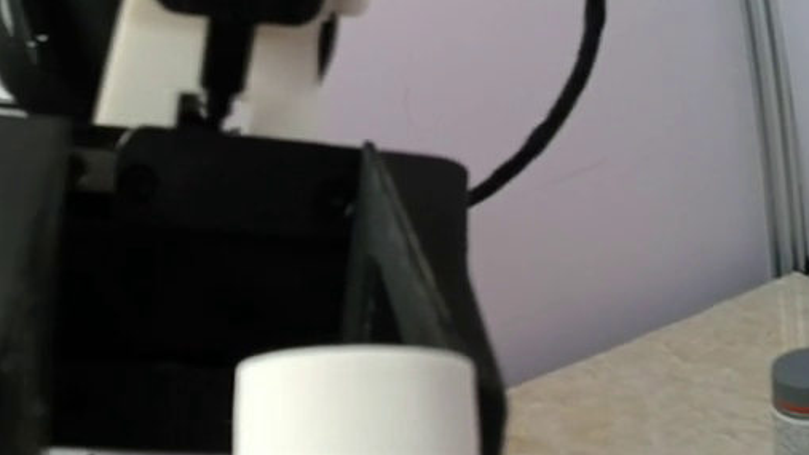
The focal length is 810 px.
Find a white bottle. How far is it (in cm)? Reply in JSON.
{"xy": [358, 436], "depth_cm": 7.7}
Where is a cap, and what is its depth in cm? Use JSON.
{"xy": [808, 375], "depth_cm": 47.2}
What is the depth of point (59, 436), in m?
0.154
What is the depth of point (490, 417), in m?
0.099
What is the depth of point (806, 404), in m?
0.464
